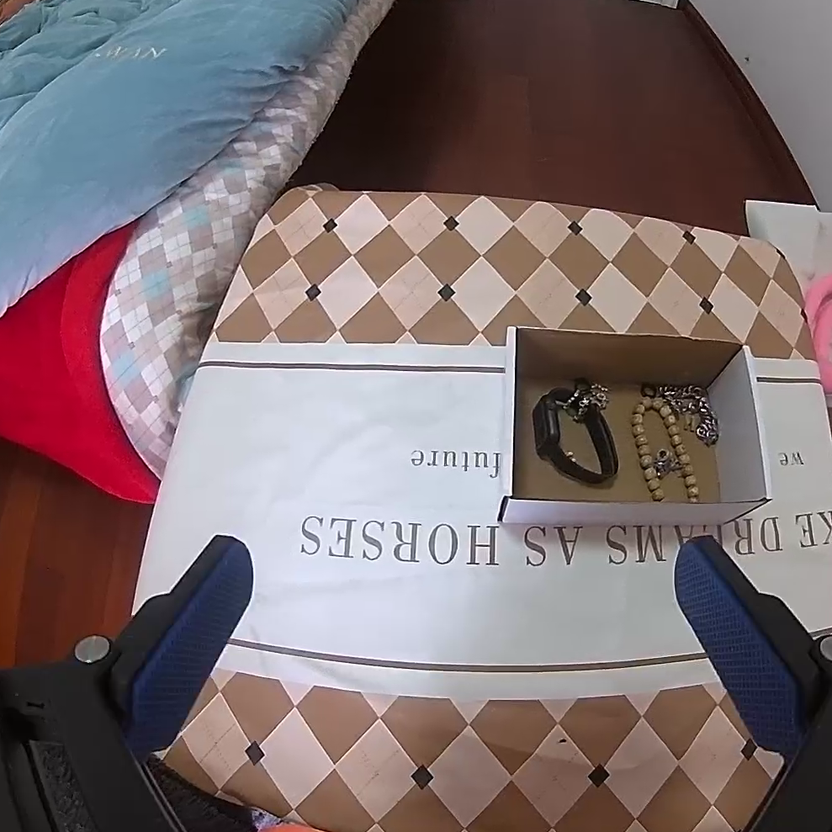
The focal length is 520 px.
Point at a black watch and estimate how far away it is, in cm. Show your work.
Pixel: (580, 404)
Opposite edges: (562, 387), (582, 482)
Size in the image = sqrt((582 - 562)**2 + (482 - 387)**2) = 97 px
Physical size ~ 7.1 cm
Distance = focal length * physical size / size in the image = 520 * 7.1 / 97 = 38.1 cm
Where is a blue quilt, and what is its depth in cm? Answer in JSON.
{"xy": [151, 55], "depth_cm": 39.6}
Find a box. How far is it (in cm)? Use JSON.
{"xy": [543, 358], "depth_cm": 37.7}
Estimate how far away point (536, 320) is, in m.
0.43
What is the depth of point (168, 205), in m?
0.46
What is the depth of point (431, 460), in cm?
37.9
